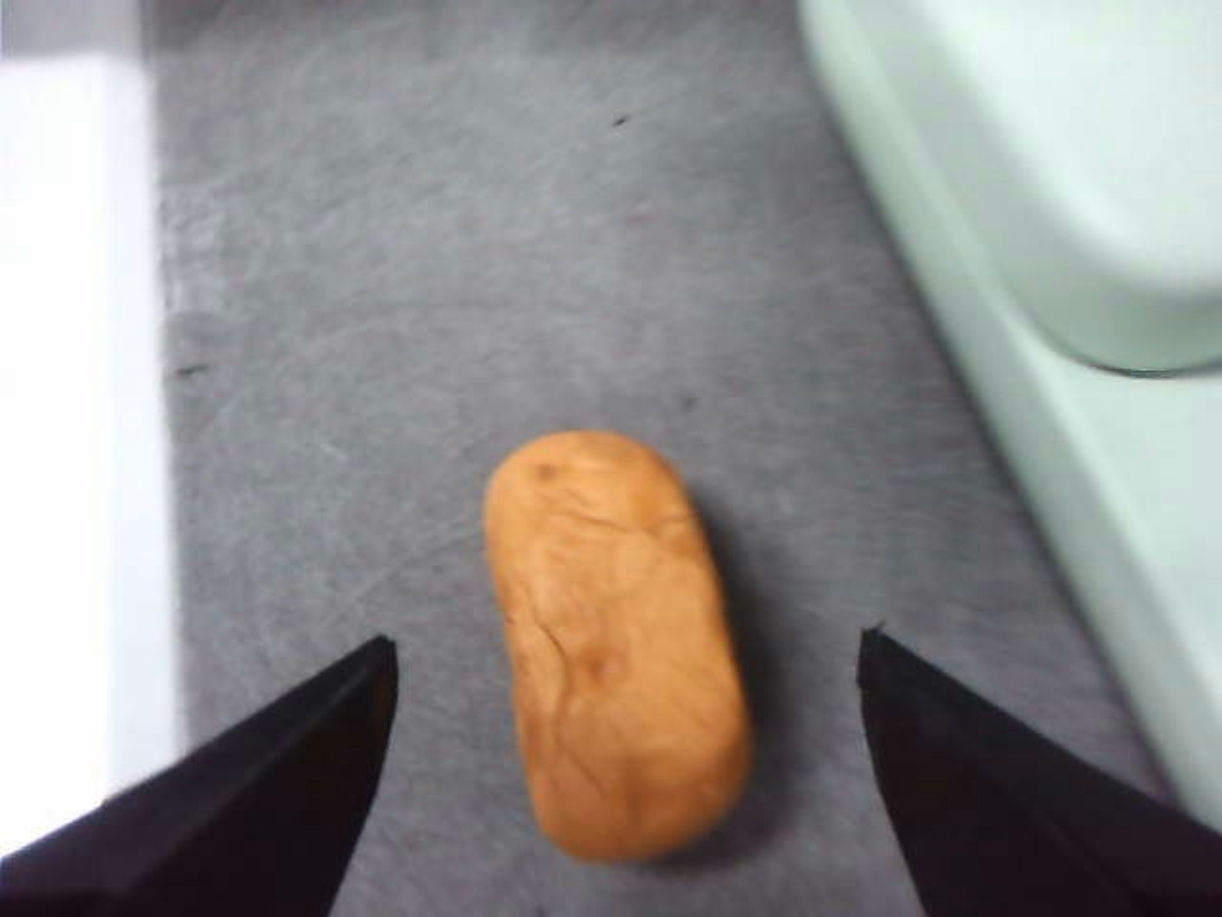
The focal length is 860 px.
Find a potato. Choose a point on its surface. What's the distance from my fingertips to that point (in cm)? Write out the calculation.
Where the fingertips would meet: pixel (633, 662), depth ≈ 12.3 cm
Potato: pixel (613, 640), depth ≈ 17.2 cm
Forward = object depth − fingertip depth = 17.2 − 12.3 = 4.9 cm
Right of the fingertips ≈ -0.3 cm
Down from the fingertips ≈ 0.7 cm
Straight-line distance = √(forward² + right² + down²) = √(4.9² + (-0.3)² + 0.7²) = 5.0 cm
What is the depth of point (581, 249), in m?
0.272
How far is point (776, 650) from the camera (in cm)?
21.7
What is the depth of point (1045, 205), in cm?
17.2
